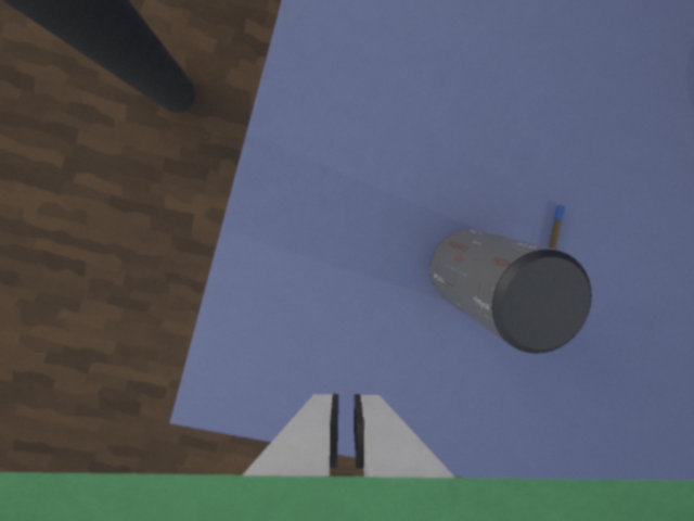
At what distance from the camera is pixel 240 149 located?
1.151 metres

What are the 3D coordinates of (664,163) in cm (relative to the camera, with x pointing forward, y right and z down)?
(42.5, 28.0, -8.6)

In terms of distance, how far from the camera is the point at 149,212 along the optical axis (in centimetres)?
114.1

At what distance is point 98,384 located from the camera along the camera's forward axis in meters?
1.190

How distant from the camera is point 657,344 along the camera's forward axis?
45.7 centimetres

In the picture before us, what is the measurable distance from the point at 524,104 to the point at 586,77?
0.192 feet

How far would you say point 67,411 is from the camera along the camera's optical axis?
1189 millimetres

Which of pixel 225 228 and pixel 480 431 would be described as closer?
pixel 225 228

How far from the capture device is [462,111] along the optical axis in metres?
0.387

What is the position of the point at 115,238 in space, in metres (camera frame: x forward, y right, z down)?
(1.139, -0.546, -0.052)

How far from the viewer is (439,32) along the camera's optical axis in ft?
1.225

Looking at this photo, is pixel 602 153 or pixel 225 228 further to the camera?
pixel 602 153

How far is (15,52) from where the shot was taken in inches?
40.93

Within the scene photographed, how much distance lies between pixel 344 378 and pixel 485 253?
6.50 inches

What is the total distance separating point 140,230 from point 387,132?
92.7 centimetres

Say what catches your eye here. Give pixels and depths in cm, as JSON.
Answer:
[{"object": "can", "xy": [513, 288], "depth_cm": 28.7}]

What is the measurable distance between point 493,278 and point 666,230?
0.248m

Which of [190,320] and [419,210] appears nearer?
[419,210]
